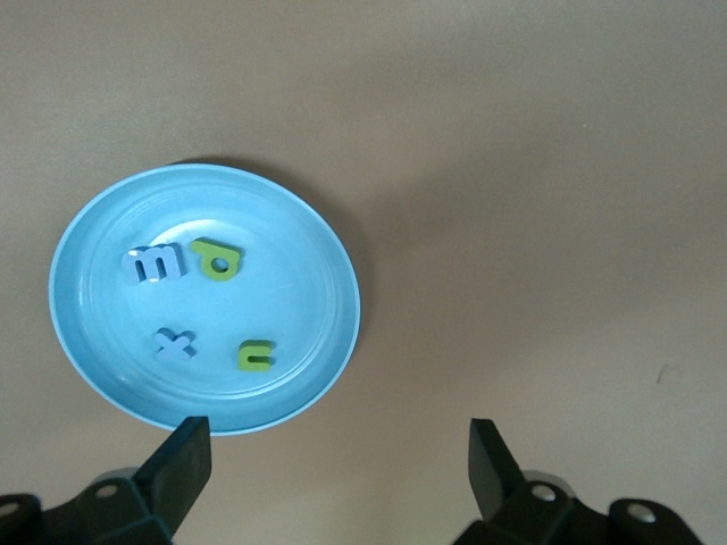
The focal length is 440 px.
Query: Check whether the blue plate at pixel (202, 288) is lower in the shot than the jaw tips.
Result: No.
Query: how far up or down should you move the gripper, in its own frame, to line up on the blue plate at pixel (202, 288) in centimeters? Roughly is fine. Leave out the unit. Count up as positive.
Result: 4
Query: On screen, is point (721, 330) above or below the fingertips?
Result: Above.
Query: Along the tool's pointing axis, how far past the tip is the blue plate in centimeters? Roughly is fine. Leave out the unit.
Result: 15
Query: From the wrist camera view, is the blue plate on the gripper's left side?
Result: Yes.
